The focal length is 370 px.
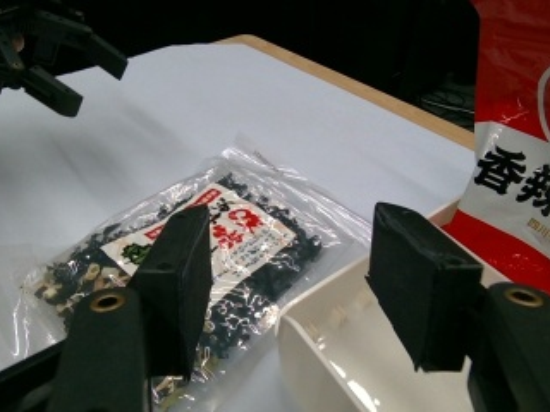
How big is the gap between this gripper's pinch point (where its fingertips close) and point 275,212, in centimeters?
21.7

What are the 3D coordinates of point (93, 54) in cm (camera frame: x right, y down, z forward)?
(-16.9, -14.2, 34.0)

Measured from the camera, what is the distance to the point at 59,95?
0.278 meters

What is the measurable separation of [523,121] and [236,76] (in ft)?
1.408

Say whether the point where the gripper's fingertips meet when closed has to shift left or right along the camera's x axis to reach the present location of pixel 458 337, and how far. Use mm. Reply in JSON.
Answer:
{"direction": "right", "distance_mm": 32}

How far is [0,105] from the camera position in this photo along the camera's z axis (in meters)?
0.482

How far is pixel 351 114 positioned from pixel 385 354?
0.331 meters

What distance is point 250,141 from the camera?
441mm

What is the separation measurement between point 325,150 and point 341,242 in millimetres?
147

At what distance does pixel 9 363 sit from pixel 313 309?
204 millimetres

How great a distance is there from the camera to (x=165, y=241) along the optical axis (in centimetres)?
8.2

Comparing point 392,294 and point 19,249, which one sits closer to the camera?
point 392,294

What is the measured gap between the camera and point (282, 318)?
0.595 feet

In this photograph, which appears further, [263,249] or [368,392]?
[263,249]

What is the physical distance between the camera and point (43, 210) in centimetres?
34.4

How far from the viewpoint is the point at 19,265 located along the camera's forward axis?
0.272 meters

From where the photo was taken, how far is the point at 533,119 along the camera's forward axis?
0.221 metres

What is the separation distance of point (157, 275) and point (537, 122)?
0.237 metres

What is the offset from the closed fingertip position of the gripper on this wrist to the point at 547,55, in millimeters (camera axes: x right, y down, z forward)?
(135, -84, 83)

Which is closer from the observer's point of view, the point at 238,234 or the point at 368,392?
the point at 368,392

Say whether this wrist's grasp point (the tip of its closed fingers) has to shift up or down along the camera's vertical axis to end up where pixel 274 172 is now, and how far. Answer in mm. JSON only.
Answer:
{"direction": "up", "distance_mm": 41}

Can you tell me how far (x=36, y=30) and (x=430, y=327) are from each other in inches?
14.76

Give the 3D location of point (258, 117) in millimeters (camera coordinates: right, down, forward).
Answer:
(-22, -114, 482)

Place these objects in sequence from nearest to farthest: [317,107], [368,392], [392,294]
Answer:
1. [392,294]
2. [368,392]
3. [317,107]

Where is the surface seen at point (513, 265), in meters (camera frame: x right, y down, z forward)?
(0.149, 0.037, 0.240)

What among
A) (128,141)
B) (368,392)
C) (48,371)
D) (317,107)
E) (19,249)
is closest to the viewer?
(48,371)

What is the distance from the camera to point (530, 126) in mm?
224
